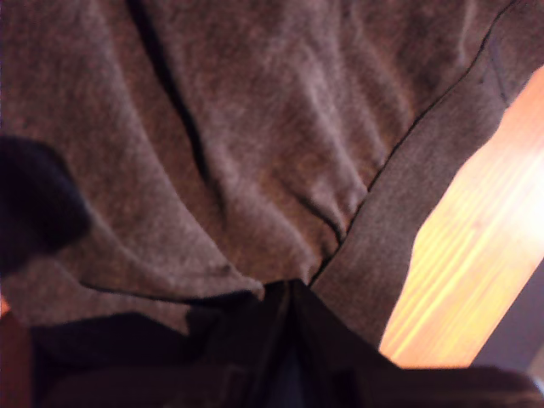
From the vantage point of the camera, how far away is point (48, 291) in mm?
103

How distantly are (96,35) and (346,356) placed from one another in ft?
0.325

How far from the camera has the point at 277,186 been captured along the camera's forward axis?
0.431 ft

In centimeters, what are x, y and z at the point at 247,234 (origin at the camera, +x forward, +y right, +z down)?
(12.5, -1.1, 0.7)

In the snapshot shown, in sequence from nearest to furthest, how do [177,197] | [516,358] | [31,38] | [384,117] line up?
[31,38] < [177,197] < [384,117] < [516,358]

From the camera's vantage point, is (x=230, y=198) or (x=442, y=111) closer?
(x=230, y=198)

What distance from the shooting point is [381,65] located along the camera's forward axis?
0.475 feet

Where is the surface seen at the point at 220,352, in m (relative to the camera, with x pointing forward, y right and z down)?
(0.085, -0.013, 0.031)

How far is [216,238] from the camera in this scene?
0.124 meters

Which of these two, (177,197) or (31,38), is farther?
(177,197)

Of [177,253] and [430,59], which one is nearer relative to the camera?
[177,253]

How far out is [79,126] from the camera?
0.330 feet

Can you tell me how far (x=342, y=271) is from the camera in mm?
145

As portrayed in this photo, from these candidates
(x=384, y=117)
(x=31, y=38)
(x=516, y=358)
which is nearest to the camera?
(x=31, y=38)

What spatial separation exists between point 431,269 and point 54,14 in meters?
0.166

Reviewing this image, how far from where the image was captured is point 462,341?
19.7 cm

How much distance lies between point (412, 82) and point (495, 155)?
6.2 centimetres

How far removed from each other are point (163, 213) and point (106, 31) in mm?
50

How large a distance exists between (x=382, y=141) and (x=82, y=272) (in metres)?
0.113

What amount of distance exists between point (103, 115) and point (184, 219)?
0.036 m

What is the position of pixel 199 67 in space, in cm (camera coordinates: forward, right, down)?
(11.3, -2.4, -4.2)

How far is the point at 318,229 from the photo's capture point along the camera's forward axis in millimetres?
140

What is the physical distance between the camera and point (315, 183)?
0.134 meters
